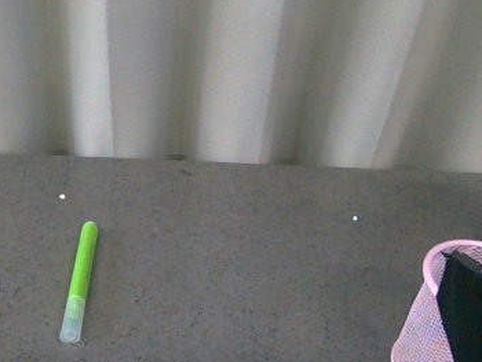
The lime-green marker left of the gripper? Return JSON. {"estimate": true}
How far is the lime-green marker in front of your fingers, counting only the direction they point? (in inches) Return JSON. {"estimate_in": 9.2}
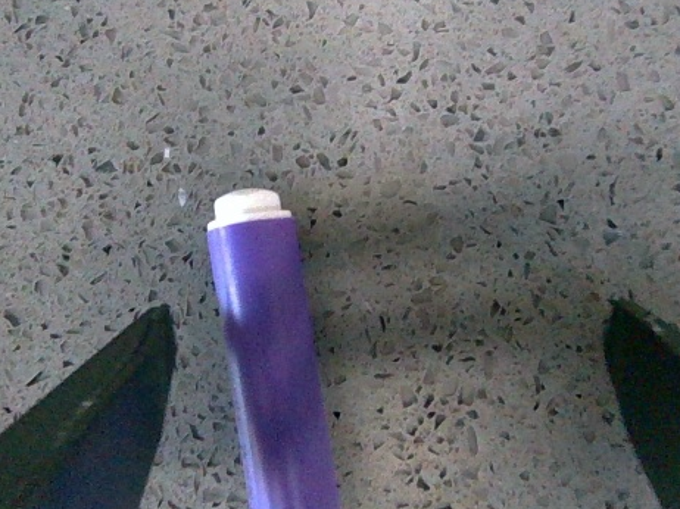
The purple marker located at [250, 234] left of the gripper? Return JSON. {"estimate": true}
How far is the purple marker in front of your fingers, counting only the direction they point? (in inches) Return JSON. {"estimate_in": 0.2}
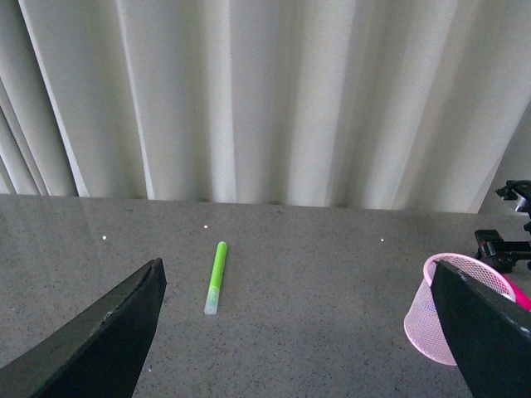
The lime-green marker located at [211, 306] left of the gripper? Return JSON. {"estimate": true}
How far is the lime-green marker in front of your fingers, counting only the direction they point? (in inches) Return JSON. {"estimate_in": 9.1}
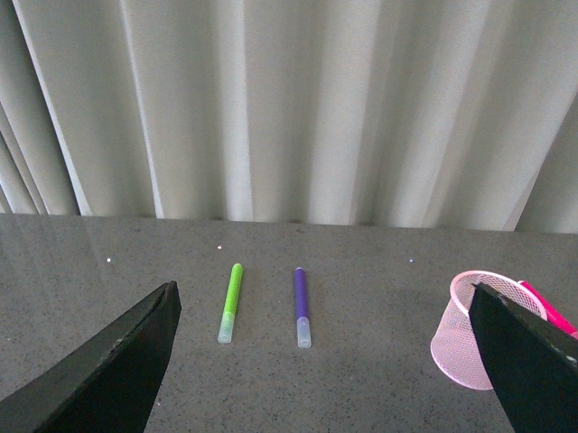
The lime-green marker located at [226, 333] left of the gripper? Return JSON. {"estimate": true}
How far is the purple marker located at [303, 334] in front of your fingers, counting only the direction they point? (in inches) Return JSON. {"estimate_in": 9.1}
